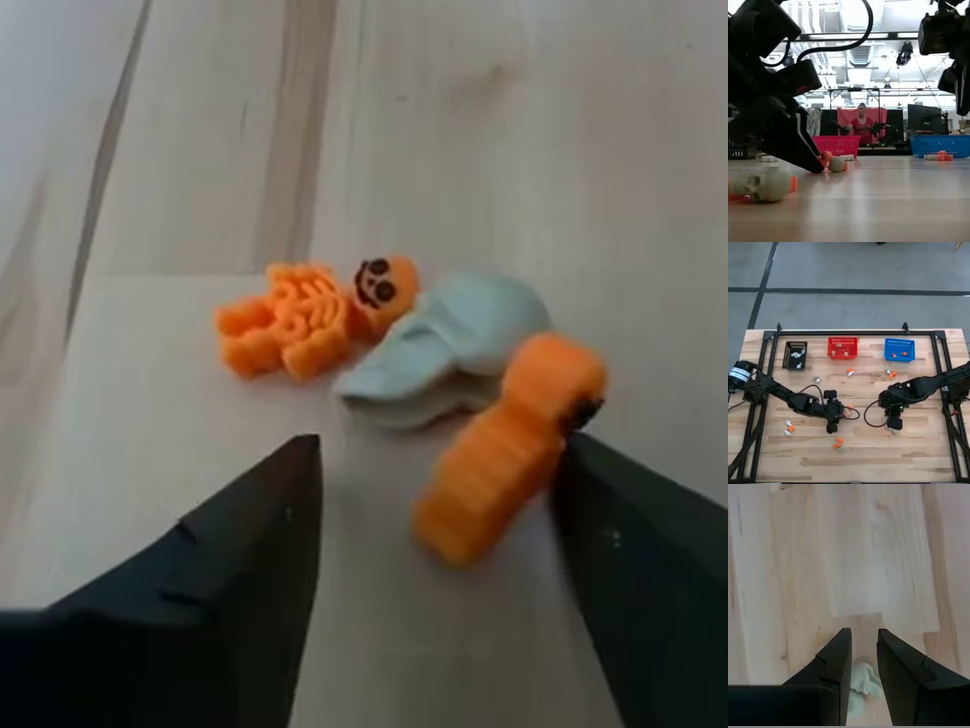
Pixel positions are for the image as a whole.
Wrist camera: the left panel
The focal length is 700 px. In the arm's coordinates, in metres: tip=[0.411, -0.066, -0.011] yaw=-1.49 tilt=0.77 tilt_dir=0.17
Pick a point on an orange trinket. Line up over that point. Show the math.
Orange trinket: pixel (508, 446)
Where the gripper would land: (441, 467)
Error right in the picture ~ 0.009 m
Error up in the picture ~ -0.002 m
Picture right, in the arm's axes = (cos(yaw), sin(yaw)) = (cos(-1.49), sin(-1.49)) = (0.081, -0.997)
Picture up, in the arm's axes = (-sin(yaw), cos(yaw)) = (0.997, 0.081)
Move = error right * picture right + error up * picture up = 0.009 * (0.081, -0.997) + (-0.002) * (0.997, 0.081) = (-0.001, -0.009) m
Target = tip + move = (0.411, -0.066) + (-0.001, -0.009) = (0.410, -0.075) m
Length of the move = sqrt((-0.001)**2 + (-0.009)**2) = 0.009 m
Lined up to begin with (within 0.02 m)? 0.009 < 0.02, so yes
